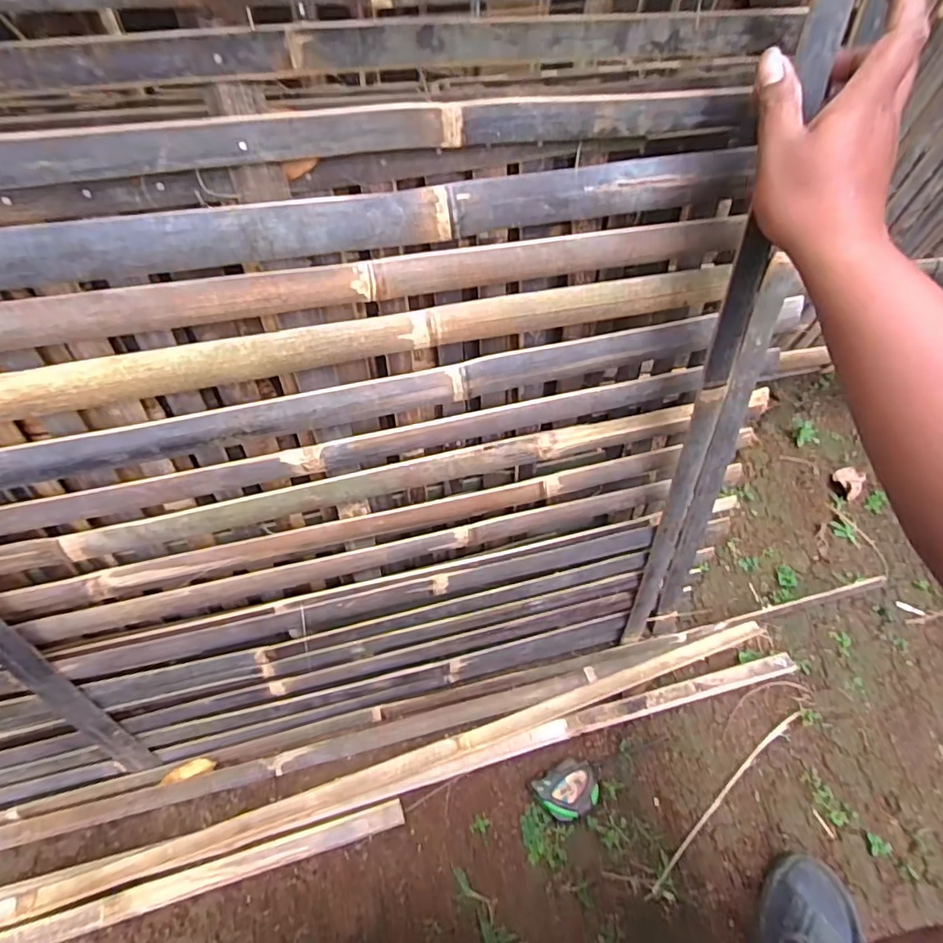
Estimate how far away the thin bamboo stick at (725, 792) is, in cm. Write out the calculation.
Endpoints: (798, 710), (647, 898)
True size ≈ 32.6 cm
Size in the image = √((798 − 647)² + (898 − 710)²) = 241 px
Focal length ≈ 530 px
Depth = focal length × true size ÷ size in the image = 530 × 32.6 ÷ 241 = 71.7 cm
